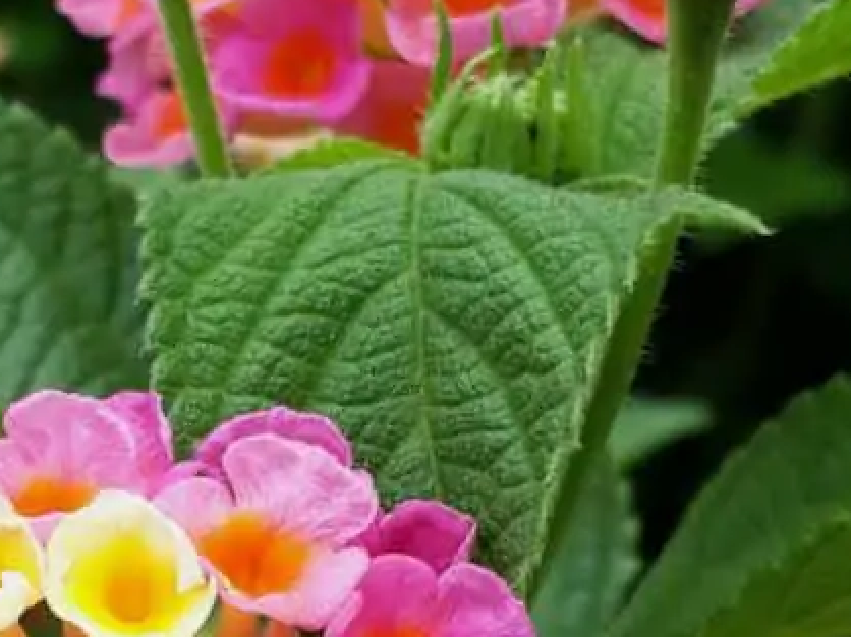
Query: need distance the green leaf at pixel (398, 322) to the green stem at pixel (656, 255)
(Unit: millimetres)
Result: 12
Query: At what distance from the camera does the green stem at pixel (656, 255) appear (millimetres)?
Result: 135
Query: If you measured straight from the hairy stem at pixel (178, 17) to the point at (499, 108) with a ruler, what would you get (millimetres)?
Result: 15
Query: What depth does the camera see the point at (316, 253) at (millimetres)?
Result: 131
Query: Checking: how far is the green leaf at pixel (398, 322) from my camera right now (millimetres)?
Result: 130
Query: I want to know how far the hairy stem at pixel (178, 17) is from the camera. (Unit: millimetres)
Result: 144
Query: Let me know the depth of the point at (528, 23). (Unit: millimetres)
Result: 145
Query: How far back from the lens is the point at (100, 349) (millimetres)?
Result: 153
